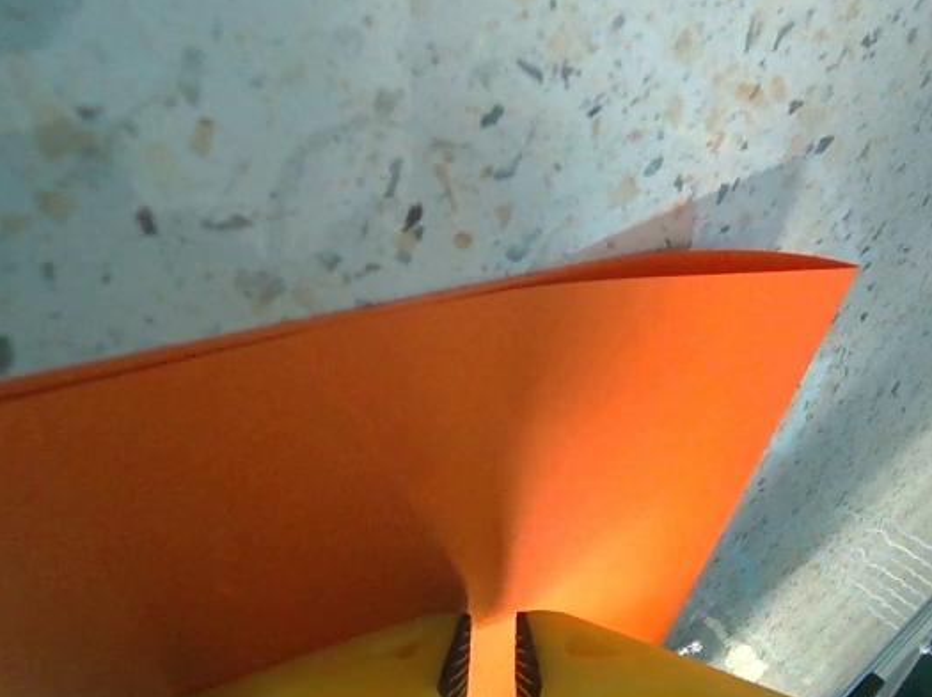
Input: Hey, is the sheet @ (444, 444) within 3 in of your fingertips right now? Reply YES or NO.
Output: YES
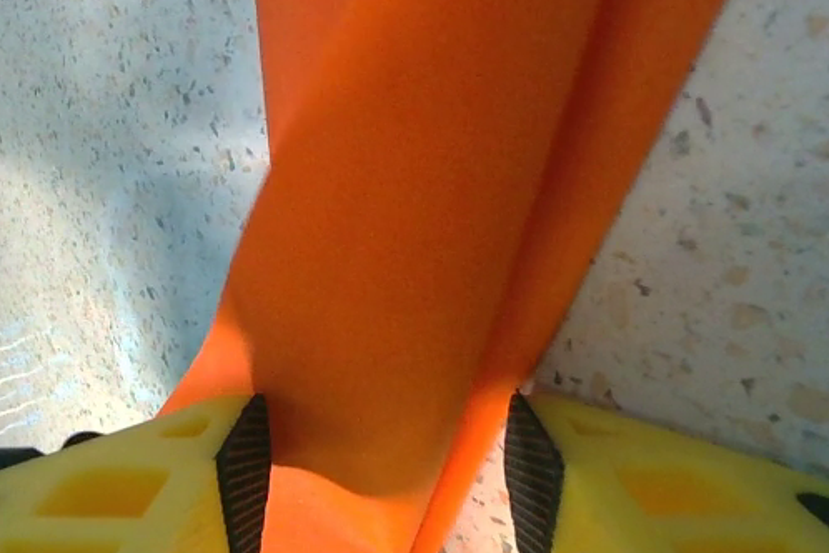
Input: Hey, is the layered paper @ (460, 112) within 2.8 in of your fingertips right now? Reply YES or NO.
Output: YES
